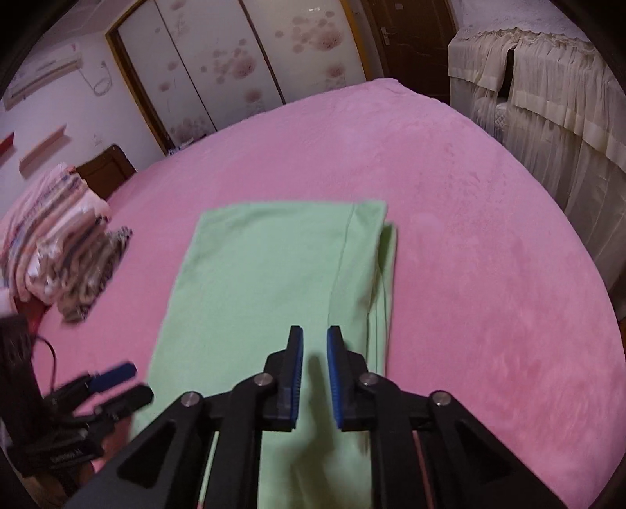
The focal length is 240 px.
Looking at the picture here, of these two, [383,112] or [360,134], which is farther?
[383,112]

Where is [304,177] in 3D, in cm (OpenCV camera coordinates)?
(-1.5, -14.1, 34.3)

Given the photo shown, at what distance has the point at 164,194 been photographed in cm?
66.3

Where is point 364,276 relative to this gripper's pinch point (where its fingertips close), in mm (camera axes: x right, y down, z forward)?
(35, -33, 43)

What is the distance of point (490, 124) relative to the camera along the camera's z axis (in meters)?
0.734

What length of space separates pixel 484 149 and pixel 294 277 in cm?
32.2

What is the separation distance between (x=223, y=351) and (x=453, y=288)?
18.8cm

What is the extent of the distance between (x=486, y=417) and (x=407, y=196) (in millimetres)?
219

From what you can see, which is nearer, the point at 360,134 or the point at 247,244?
the point at 247,244

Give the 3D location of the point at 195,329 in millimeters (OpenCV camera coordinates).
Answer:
(-114, 55, 206)

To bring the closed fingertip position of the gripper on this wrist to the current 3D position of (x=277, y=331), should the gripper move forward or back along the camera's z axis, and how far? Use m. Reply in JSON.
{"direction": "forward", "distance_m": 0.047}

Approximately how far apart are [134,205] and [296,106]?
2.814ft

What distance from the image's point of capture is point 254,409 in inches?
2.44

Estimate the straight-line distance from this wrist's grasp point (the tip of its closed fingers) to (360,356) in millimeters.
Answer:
40

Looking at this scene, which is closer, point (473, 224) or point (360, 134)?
point (473, 224)

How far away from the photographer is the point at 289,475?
100 mm

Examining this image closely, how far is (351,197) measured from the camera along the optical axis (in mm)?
268

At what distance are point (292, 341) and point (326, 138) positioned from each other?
45.7 centimetres

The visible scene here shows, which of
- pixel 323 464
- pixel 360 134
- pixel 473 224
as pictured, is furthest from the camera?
pixel 360 134

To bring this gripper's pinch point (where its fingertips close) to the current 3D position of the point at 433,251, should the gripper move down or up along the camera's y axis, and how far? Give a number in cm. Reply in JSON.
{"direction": "up", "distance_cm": 5.3}

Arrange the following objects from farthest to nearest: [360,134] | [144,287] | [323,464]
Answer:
[360,134] → [144,287] → [323,464]

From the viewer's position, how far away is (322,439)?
0.363 ft

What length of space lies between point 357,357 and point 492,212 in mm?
208

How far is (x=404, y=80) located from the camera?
173.4cm

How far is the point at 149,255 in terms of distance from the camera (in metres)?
0.383

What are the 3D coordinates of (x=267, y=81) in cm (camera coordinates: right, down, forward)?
(-37.9, -153.8, 147.6)

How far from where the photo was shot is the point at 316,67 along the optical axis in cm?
136.3
